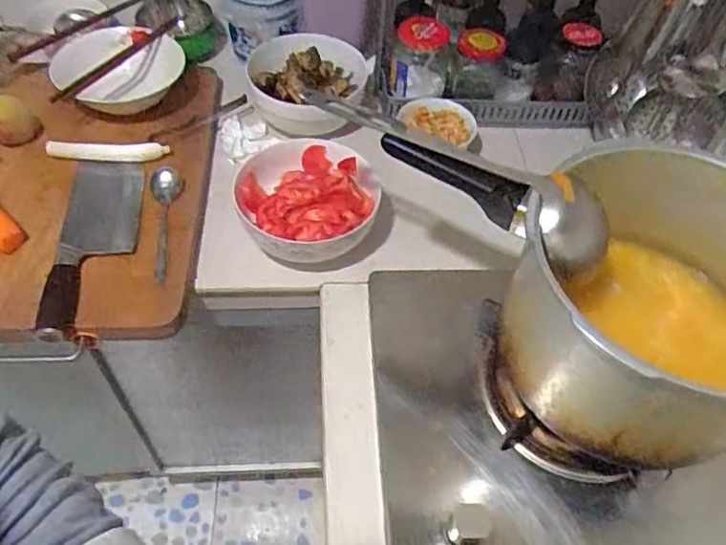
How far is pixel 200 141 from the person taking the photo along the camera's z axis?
872 mm

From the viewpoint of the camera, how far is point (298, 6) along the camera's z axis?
3.336 feet

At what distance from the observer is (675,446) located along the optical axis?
0.482 meters

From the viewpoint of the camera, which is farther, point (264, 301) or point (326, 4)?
point (326, 4)

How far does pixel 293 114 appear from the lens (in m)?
0.860

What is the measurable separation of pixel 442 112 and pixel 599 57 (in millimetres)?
230

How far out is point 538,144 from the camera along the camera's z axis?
3.212 feet

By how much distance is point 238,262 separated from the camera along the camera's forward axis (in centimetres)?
73.1

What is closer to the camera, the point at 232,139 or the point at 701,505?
the point at 701,505

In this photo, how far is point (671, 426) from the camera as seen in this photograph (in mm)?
459

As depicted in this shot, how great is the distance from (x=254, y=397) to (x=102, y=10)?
27.00 inches

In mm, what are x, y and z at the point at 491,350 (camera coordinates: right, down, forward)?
(148, 90, 698)

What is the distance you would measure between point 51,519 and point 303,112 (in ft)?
2.121

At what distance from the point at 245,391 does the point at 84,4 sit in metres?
0.688

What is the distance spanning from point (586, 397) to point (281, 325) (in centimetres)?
44.3

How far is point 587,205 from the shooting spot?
513 mm

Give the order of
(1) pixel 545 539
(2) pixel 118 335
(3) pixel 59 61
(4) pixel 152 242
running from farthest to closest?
1. (3) pixel 59 61
2. (4) pixel 152 242
3. (2) pixel 118 335
4. (1) pixel 545 539

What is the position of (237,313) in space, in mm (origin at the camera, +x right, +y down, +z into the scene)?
(-162, 52, 779)

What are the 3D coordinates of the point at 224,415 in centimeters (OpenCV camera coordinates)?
(-24.3, 25.1, 106.6)

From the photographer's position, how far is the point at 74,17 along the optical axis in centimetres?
100.9

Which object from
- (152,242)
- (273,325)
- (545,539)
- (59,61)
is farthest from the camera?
(59,61)

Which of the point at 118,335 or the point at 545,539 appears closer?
the point at 545,539

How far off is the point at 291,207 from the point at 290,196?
15 mm
